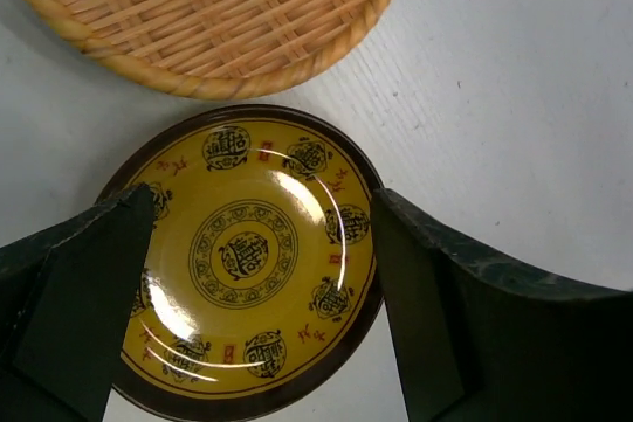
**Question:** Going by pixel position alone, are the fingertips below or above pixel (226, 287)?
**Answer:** above

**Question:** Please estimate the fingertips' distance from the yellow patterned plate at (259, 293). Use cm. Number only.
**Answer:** 9.4

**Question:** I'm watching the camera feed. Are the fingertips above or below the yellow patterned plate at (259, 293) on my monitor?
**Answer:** above

